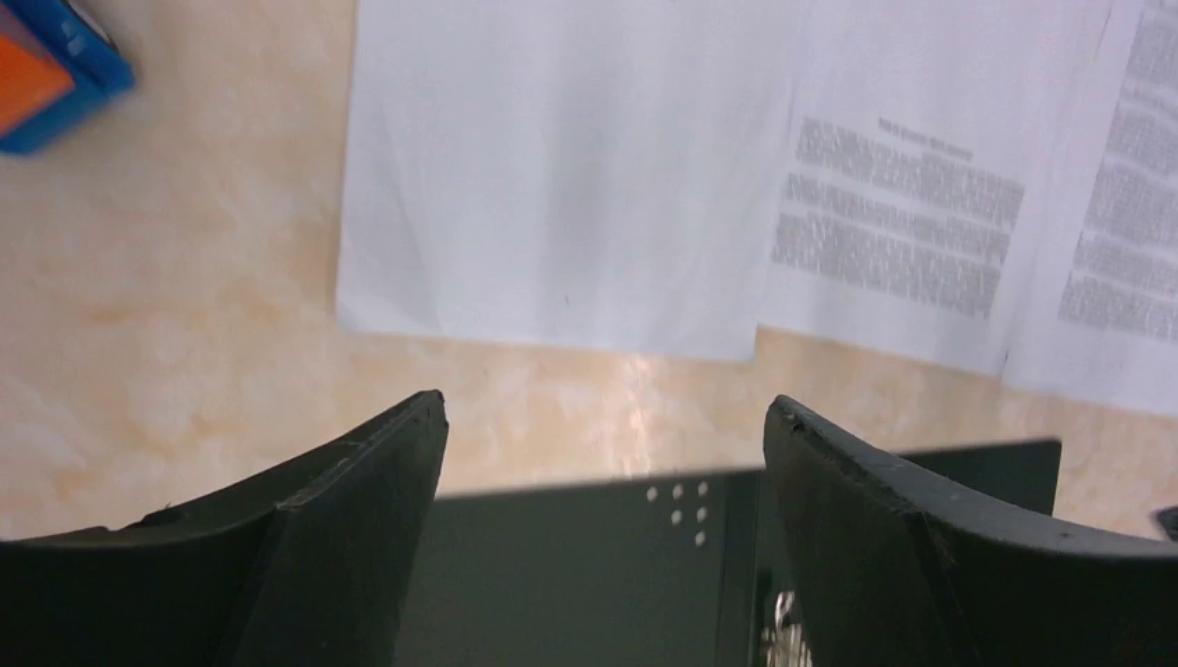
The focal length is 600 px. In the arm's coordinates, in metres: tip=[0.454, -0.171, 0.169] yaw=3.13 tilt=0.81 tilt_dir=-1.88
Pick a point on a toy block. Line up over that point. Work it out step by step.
Toy block: pixel (42, 70)
Where the gripper would land: (509, 341)
Offset right in the image ~ -0.153 m
Offset up in the image ~ 0.097 m
Image right, in the arm's axes = (cos(yaw), sin(yaw)) = (cos(3.13), sin(3.13)) = (-1.000, 0.012)
Image up, in the arm's axes = (-sin(yaw), cos(yaw)) = (-0.012, -1.000)
Move = offset right * image right + offset up * image up = -0.153 * (-1.000, 0.012) + 0.097 * (-0.012, -1.000) = (0.152, -0.099) m
New position = tip + move = (0.454, -0.171) + (0.152, -0.099) = (0.606, -0.270) m
Length of the move = sqrt(0.152**2 + (-0.099)**2) = 0.181 m
Lined up before the move (within 0.02 m)? 0.181 >= 0.02, so no
